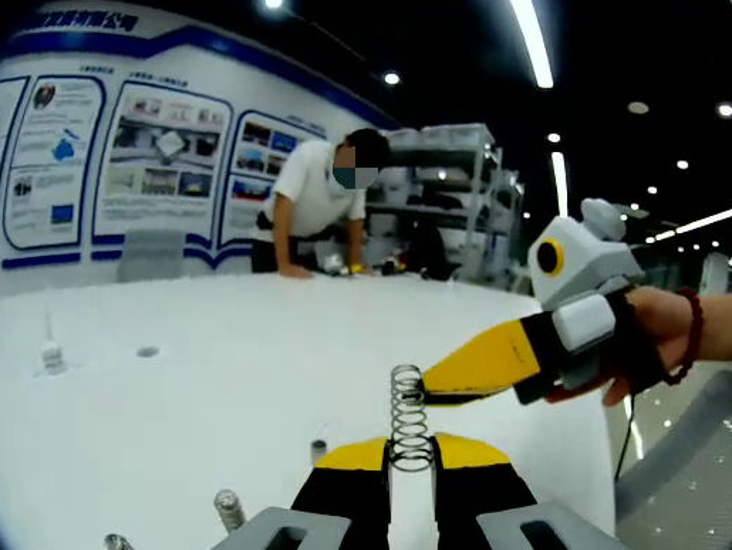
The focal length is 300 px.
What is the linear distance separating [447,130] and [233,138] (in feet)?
5.791

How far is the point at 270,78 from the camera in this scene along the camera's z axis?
81.95 inches

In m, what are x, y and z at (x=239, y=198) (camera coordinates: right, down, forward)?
(-1.018, -0.617, 2.210)

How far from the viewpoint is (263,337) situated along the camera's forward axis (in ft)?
1.718

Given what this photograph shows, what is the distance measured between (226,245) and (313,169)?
1279mm

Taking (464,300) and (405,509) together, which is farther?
(464,300)

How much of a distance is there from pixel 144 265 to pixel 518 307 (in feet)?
6.219

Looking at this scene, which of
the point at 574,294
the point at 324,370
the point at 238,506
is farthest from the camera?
the point at 324,370

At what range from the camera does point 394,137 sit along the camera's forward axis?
8.725 feet

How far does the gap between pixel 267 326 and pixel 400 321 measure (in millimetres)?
322

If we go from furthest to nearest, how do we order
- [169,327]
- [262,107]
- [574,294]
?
[262,107]
[169,327]
[574,294]

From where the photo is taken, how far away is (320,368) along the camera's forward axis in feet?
1.414

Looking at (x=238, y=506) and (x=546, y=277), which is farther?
(x=546, y=277)

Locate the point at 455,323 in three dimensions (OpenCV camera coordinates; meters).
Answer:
(0.241, 0.130, 0.781)

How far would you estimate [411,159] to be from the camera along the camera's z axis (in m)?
2.819

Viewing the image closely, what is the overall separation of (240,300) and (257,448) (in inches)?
22.47

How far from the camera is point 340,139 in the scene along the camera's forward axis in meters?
2.908

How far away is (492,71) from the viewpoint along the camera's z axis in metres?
2.428

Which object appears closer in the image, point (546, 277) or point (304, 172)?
point (546, 277)

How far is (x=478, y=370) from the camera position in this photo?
11.3 centimetres

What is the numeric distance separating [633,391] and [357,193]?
149.9cm

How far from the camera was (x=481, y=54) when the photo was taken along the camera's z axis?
2.201m

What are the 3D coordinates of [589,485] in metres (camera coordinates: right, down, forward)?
(0.212, 0.205, 0.178)
